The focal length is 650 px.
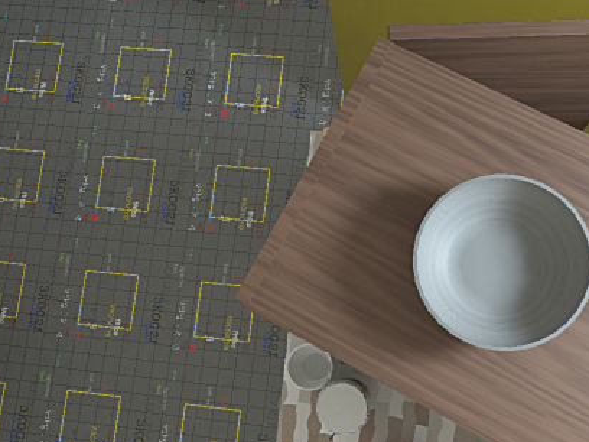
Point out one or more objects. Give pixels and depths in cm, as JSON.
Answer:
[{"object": "jar", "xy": [344, 406], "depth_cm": 97.6}, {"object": "bowl", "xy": [504, 262], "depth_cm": 52.1}, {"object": "cup", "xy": [309, 367], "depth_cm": 114.3}]

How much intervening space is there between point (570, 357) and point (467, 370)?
8.3 centimetres

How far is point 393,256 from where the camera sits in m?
0.539

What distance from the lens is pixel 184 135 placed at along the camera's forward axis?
7.037 ft

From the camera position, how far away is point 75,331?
2055 mm

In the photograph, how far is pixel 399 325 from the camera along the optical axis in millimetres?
526

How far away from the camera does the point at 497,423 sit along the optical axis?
499mm

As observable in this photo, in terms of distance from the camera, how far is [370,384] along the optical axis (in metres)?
1.125

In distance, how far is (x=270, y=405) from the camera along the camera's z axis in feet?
6.298

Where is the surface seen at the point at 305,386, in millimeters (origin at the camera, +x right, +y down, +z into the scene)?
(19, 274, 1058)

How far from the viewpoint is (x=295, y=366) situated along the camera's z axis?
3.593 feet

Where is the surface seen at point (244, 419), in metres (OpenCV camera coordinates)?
(-0.148, 0.596, 1.921)
